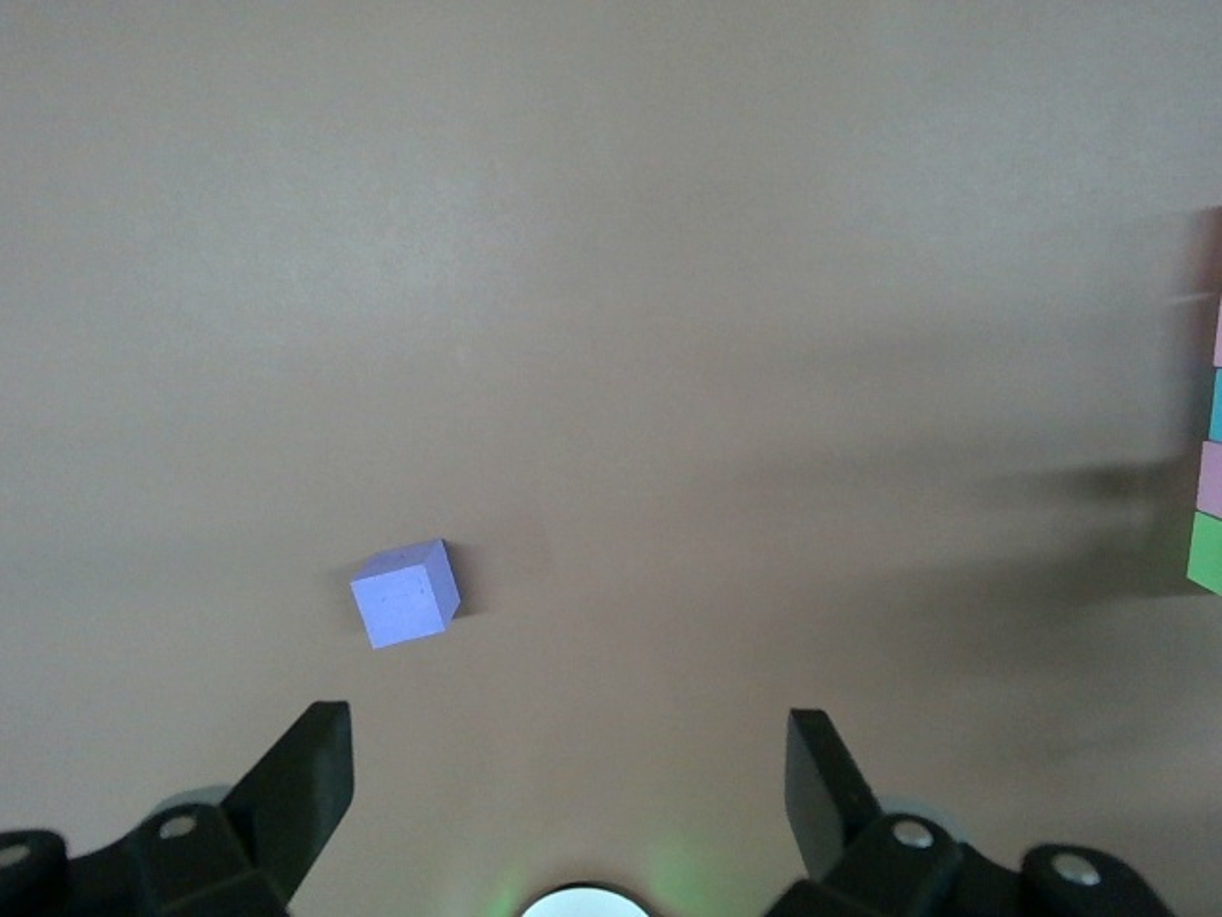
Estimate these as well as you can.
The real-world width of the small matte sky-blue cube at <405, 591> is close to 75 mm.
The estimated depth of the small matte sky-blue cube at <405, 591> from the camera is 576 mm.
